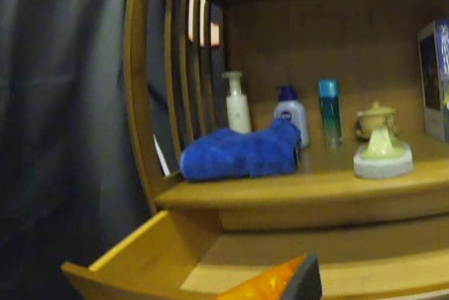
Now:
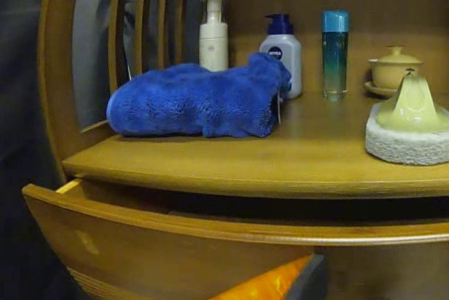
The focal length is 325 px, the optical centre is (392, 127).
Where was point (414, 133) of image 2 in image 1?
[381, 160]
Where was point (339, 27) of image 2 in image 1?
[331, 92]
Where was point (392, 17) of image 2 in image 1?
[369, 77]
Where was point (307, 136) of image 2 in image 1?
[316, 170]
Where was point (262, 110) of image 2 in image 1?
[288, 157]
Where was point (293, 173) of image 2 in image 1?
[313, 189]
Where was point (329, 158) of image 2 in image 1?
[333, 180]
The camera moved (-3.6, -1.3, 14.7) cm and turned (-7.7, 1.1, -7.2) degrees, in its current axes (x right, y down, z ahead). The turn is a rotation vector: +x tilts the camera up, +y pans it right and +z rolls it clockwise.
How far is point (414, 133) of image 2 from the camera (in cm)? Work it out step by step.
In image 1: (381, 160)
Lens distortion: too large to triangulate
Depth by eye ≈ 21.2 cm
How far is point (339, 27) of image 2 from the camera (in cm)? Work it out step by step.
In image 1: (331, 92)
Lens distortion: too large to triangulate
Depth by eye ≈ 39.4 cm
